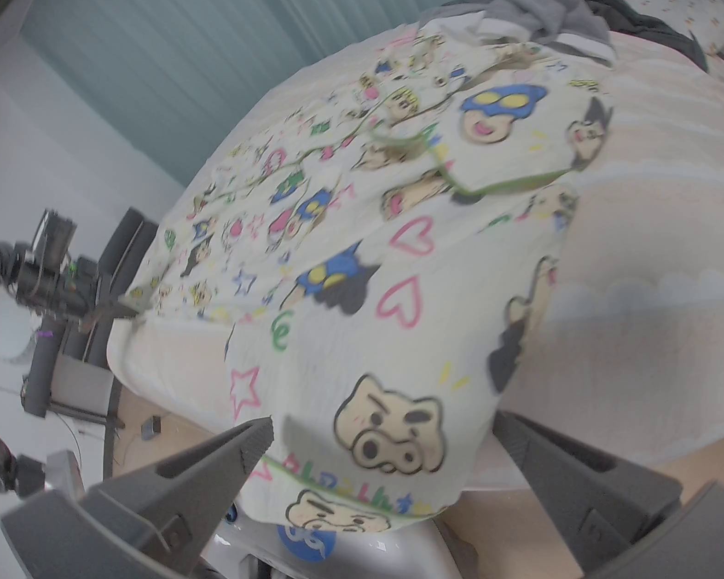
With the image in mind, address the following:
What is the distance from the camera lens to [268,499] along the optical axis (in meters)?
0.086

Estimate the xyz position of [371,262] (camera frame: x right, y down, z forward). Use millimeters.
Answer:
(5, -13, 118)

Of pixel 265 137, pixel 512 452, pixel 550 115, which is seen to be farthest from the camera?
pixel 265 137

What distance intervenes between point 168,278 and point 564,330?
39.5 cm

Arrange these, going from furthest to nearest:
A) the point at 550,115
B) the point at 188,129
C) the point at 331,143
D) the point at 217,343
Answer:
the point at 188,129
the point at 331,143
the point at 217,343
the point at 550,115

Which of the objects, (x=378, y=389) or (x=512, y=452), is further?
(x=378, y=389)

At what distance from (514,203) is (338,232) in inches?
3.92

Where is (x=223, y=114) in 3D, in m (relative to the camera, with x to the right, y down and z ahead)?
(-1.006, -1.258, 1.363)

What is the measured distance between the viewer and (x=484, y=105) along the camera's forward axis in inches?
4.20

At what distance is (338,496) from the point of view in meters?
0.083

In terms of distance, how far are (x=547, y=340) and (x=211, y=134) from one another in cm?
225.4

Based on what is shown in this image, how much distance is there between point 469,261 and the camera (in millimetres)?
94

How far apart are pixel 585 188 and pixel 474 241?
0.257 ft

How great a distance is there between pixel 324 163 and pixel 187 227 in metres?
0.288

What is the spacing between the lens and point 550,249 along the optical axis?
0.080 meters

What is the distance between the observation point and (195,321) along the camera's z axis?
0.652ft

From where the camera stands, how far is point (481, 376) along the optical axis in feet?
0.261

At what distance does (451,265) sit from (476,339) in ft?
0.107

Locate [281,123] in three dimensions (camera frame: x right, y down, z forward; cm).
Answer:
(-16.2, -32.9, 40.8)

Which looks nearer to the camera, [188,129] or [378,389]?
[378,389]

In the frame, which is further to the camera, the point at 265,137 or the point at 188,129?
the point at 188,129

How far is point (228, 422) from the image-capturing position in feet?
0.478

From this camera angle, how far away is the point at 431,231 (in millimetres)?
110
